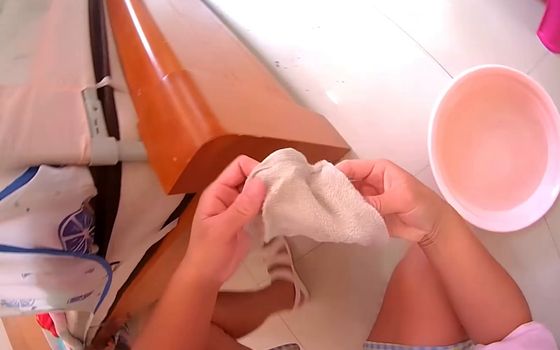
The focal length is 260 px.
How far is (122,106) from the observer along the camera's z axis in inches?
12.01

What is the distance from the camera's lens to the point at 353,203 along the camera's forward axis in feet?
0.69

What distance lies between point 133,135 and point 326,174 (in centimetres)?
24.1

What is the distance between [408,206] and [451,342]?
23.9cm

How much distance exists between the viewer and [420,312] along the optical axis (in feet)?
0.93

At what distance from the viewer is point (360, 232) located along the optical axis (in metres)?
0.20

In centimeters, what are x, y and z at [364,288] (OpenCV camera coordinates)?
(26.0, 35.0, 72.3)

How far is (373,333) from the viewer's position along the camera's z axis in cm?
35.7

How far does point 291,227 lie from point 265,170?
0.174 ft

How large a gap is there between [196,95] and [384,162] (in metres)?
0.21

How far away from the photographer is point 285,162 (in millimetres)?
210

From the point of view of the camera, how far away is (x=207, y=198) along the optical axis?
0.22 metres

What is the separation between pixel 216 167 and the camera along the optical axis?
0.26 meters

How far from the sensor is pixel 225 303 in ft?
1.47

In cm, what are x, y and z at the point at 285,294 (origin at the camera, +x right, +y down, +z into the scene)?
(1.1, 30.6, 62.1)

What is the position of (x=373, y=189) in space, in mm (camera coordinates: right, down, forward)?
(94, 14, 251)
